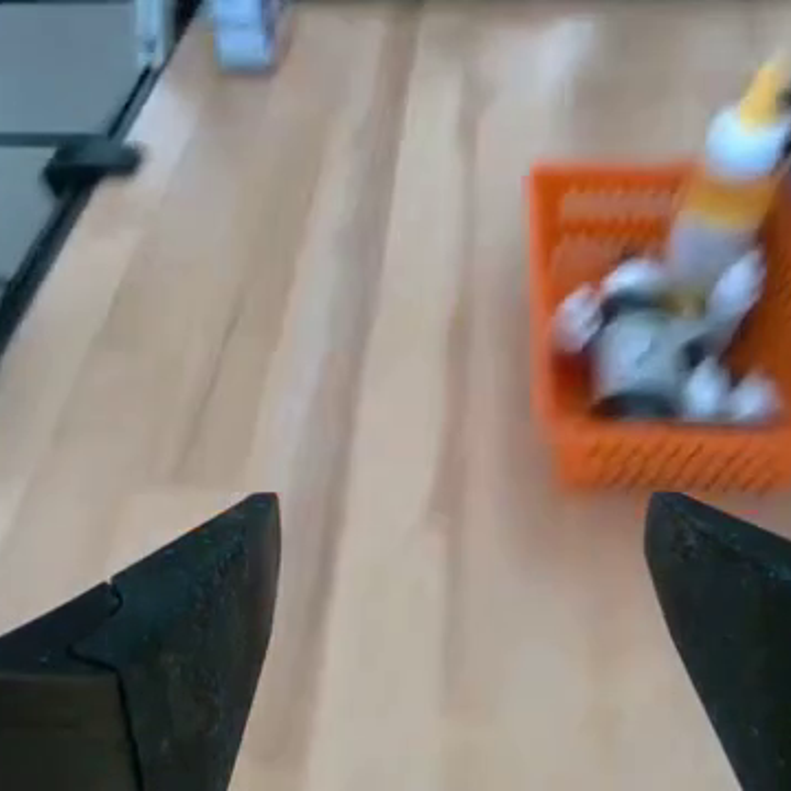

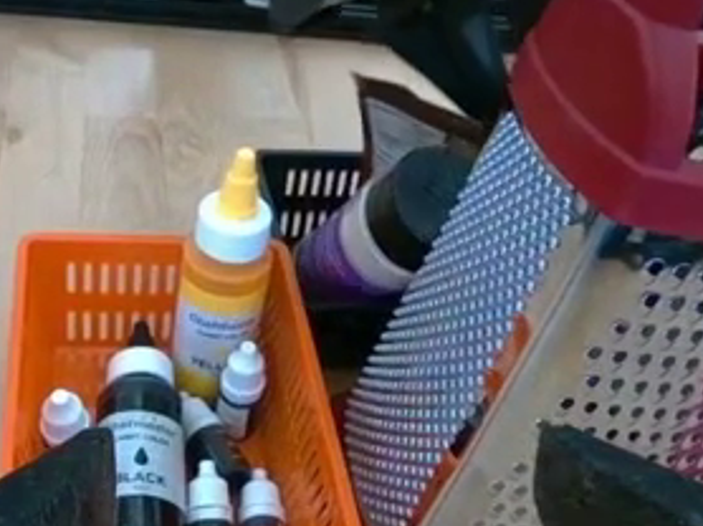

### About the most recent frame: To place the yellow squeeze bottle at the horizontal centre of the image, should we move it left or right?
Right

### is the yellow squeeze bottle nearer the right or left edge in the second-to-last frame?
Right

